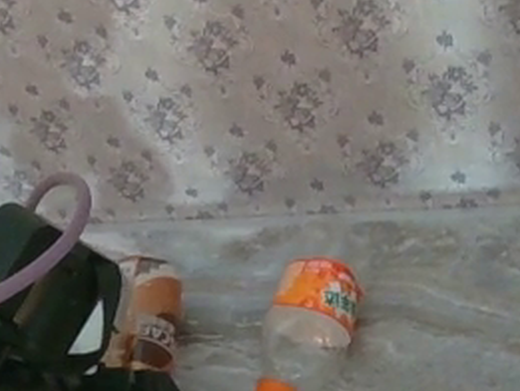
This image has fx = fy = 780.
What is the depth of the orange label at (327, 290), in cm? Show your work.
Actual size: about 5.4 cm
Edge pixels: (283, 273), (357, 302)
Size in pixels = sqrt((357 - 283)^2 + (302 - 273)^2) = 79 px
Distance from the camera = focal length * actual size / size in pixels = 780 * 5.4 / 79 = 53.3 cm
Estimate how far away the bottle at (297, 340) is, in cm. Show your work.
Actual size: about 5.5 cm
Edge pixels: (263, 329), (342, 356)
Size in pixels = sqrt((342 - 263)^2 + (356 - 329)^2) = 83 px
Distance from the camera = focal length * actual size / size in pixels = 780 * 5.5 / 83 = 51.7 cm
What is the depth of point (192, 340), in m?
0.600
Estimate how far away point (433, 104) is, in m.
0.600
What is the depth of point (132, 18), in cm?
62.5
